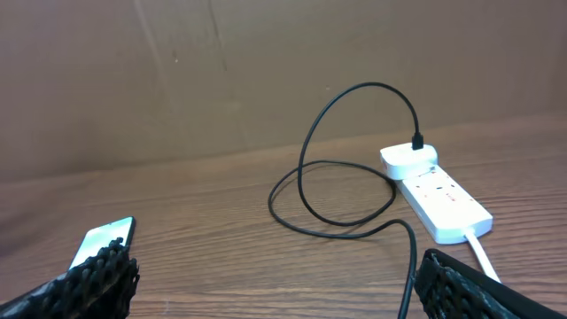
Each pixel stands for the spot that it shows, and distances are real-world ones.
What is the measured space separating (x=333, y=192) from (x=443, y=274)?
36.1 cm

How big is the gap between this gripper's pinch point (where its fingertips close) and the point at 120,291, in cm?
4.9

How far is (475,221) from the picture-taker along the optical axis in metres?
0.303

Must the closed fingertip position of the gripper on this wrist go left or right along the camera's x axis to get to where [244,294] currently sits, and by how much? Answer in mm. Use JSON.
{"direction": "left", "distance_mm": 40}

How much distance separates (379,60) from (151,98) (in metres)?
0.481

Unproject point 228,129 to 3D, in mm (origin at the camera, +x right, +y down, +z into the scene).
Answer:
(-118, -63, 641)

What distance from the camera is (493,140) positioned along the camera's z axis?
485mm

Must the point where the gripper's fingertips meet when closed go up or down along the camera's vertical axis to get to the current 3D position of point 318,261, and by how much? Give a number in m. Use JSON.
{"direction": "down", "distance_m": 0.083}

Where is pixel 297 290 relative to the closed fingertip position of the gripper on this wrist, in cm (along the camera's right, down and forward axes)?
(1.7, 10.3, 20.4)

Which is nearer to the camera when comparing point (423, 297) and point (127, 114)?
point (423, 297)

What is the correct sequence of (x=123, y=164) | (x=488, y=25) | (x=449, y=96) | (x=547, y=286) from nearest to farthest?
1. (x=547, y=286)
2. (x=488, y=25)
3. (x=449, y=96)
4. (x=123, y=164)

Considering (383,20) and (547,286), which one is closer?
(547,286)

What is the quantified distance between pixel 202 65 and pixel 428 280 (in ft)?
1.898

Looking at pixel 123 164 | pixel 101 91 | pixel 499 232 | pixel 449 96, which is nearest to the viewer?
pixel 499 232

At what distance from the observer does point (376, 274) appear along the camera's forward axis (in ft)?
0.974

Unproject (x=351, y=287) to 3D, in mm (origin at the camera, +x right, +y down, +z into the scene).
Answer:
(71, 130, 289)

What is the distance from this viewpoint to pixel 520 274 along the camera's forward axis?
0.873ft

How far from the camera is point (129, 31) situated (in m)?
0.565

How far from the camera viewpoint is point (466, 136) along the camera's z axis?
1.693 feet

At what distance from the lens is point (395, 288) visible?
27.9 centimetres

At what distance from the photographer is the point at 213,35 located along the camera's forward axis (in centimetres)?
55.2

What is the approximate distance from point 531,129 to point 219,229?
54.7cm

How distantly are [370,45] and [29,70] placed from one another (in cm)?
72.9

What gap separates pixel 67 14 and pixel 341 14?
1.753 feet

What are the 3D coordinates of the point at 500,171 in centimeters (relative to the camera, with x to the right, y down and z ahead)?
(31.5, 1.9, 40.8)

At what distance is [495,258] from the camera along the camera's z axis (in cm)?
28.5

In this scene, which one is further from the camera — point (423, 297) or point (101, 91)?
point (101, 91)
